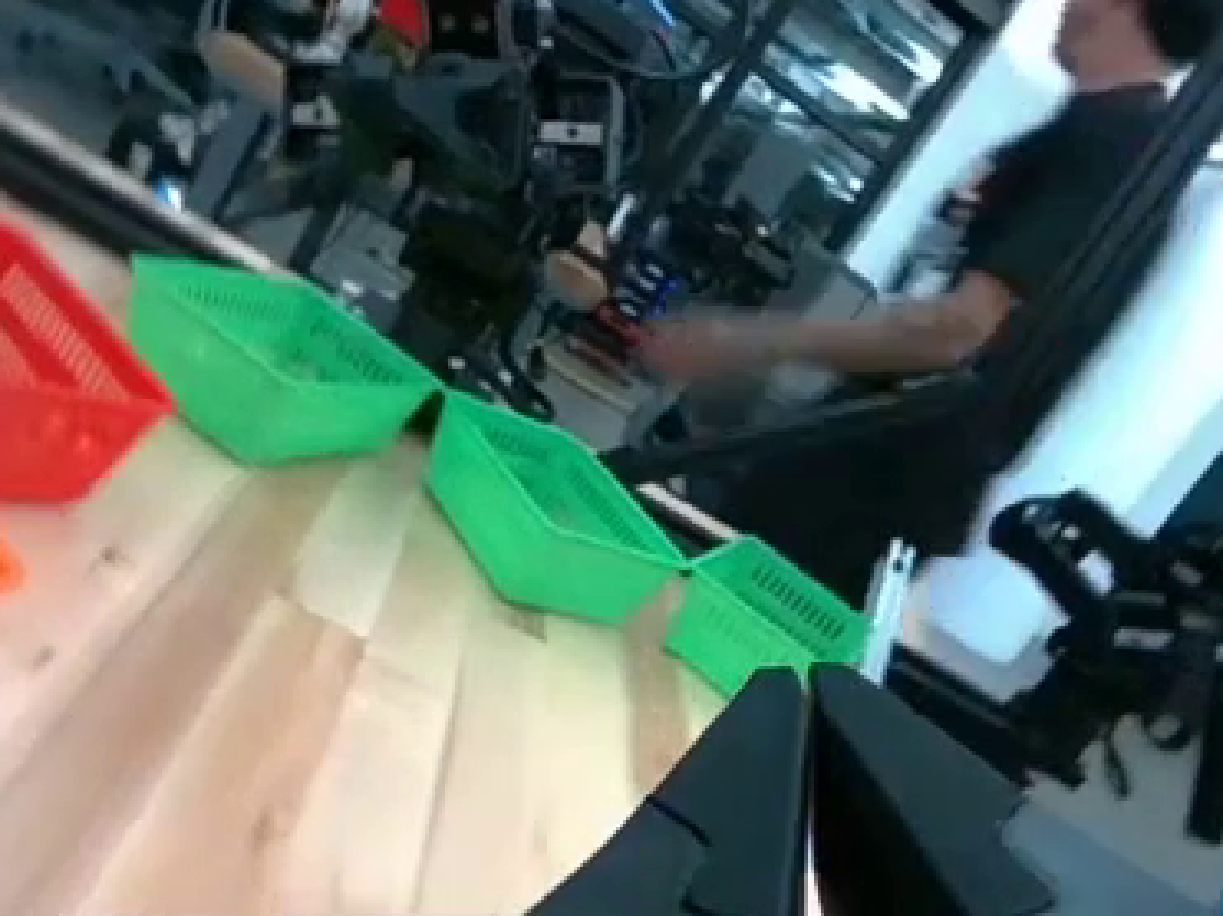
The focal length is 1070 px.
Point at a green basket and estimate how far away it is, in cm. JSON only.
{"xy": [285, 380], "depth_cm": 52.2}
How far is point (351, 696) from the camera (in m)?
0.430
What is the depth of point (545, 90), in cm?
57.1
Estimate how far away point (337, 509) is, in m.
0.565
